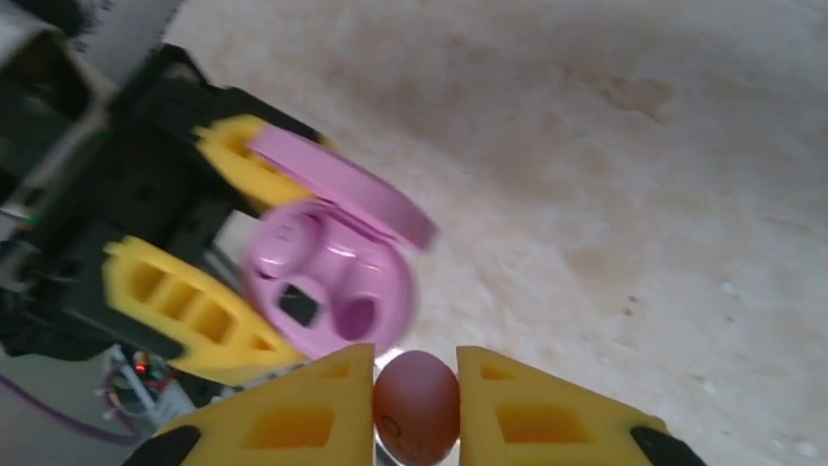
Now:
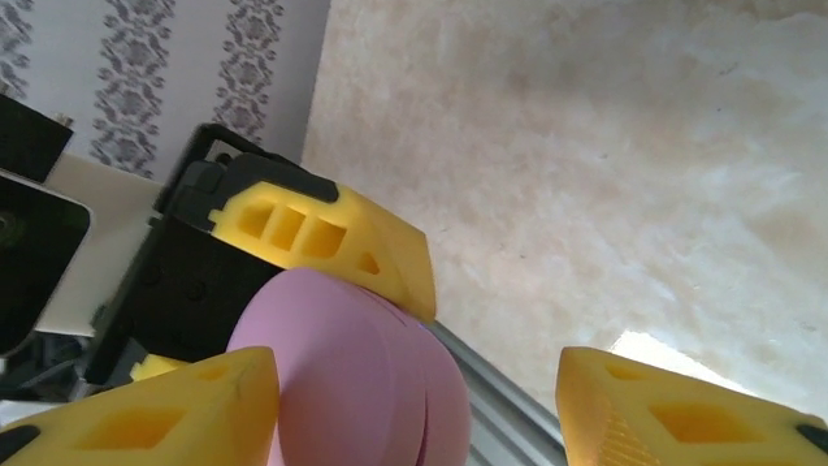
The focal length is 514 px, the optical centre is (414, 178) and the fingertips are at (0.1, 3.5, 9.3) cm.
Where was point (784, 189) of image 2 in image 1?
[594, 234]
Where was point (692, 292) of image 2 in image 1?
[507, 298]
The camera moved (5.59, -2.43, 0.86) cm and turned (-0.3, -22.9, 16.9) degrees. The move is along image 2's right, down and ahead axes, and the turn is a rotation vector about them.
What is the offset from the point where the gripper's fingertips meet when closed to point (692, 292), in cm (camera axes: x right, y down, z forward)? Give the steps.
Match in image 1: (507, 298)
Lens distortion: small
With the camera's turn undone = (507, 298) rotated by (0.3, 22.9, -16.9) degrees = (786, 245)
Parallax in x = 786 - 692 = 94 px
Pixels from centre = 786 - 414 = 372 px
Depth = (focal length * move right - pixels from centre * move ahead) / parallax = (514 * 5.59 - 372 * 0.86) / 94 = (2873.26 - 319.92) / 94 = 2553.34 / 94 = 27.2 cm
Right of the camera: about 14.9 cm
Down from the camera: about 6.1 cm
From the fingertips = (right, down, depth) - fingertips = (14.9, 6.1, 27.2) - (0.1, 3.5, 9.3) = (14.8, 2.6, 17.9) cm
If I closed now, would that point be between the fingertips? no
